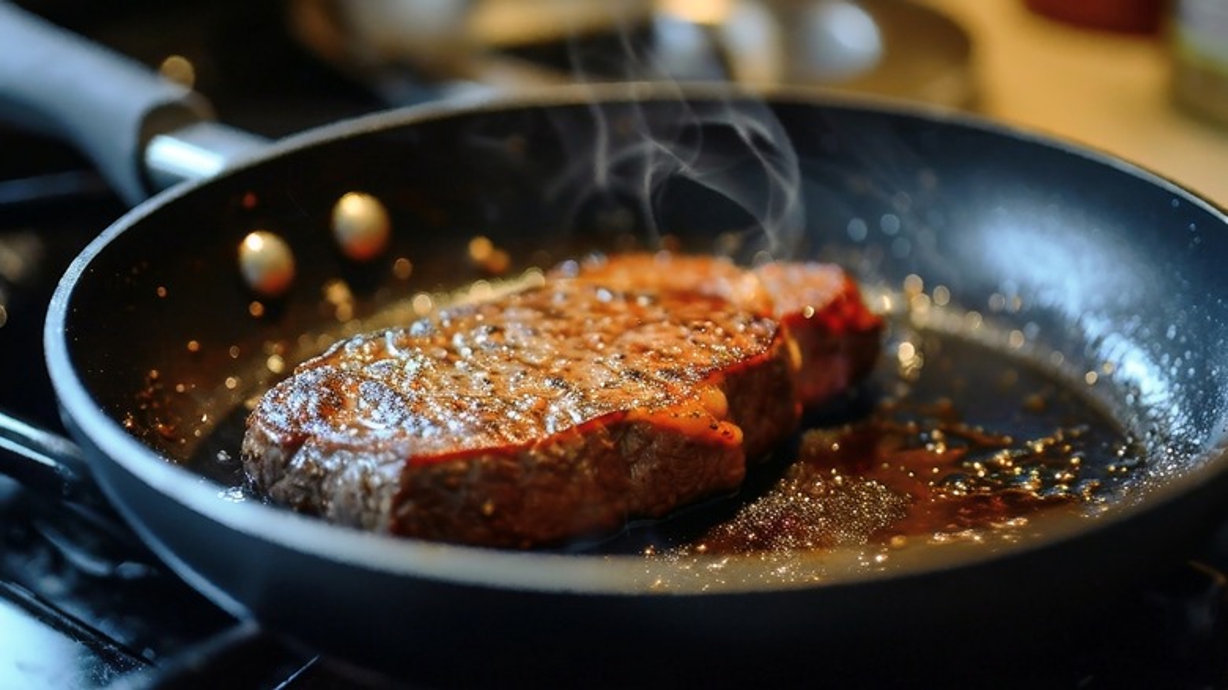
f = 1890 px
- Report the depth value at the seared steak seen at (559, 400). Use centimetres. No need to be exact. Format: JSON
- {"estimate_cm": 44}
